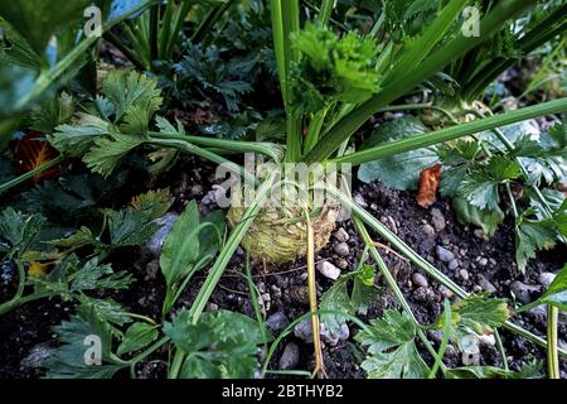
Q1. Checking: how far is the wet leaf at x=429, y=186 from my camera right now? I need it in m. Leave out the unit.
A1. 0.970

Q2. Can you tell how far the green leaf at x=216, y=344 is from the camera? I need it in m. Leave out the unit.
A2. 0.709

Q3. I want to know how far the green leaf at x=216, y=344 is from point x=137, y=230. I need it in m. Leave out the unit.
A3. 0.150

Q4. Compute the depth of the green stem at x=224, y=261 in camera coordinates. I need it in m. Leave out the unit.
A4. 0.775

